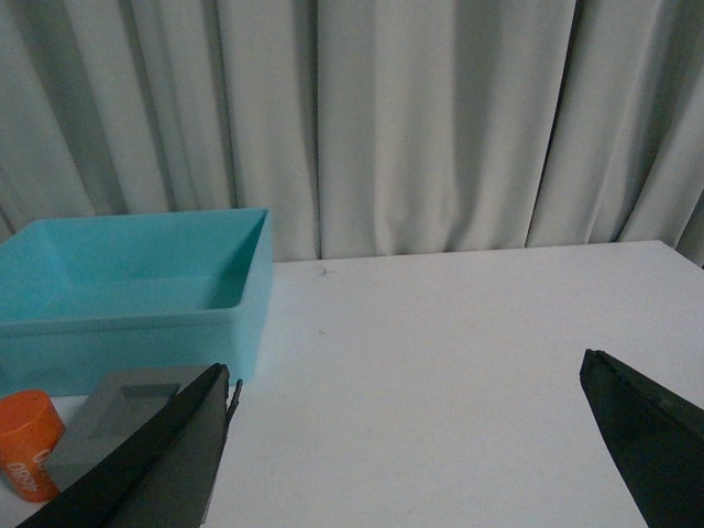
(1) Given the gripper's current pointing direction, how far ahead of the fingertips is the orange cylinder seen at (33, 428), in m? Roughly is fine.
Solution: 0.14 meters
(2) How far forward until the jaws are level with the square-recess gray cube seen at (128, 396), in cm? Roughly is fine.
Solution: 18 centimeters
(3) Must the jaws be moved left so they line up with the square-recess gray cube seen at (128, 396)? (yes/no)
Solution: yes
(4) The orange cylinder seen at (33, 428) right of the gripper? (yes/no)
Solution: no
